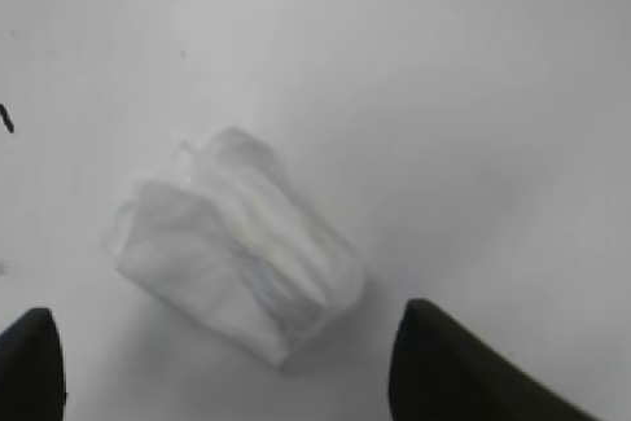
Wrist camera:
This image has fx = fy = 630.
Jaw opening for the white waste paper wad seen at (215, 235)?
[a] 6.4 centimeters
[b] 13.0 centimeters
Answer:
a
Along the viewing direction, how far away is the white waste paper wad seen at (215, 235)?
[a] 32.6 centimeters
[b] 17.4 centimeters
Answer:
b
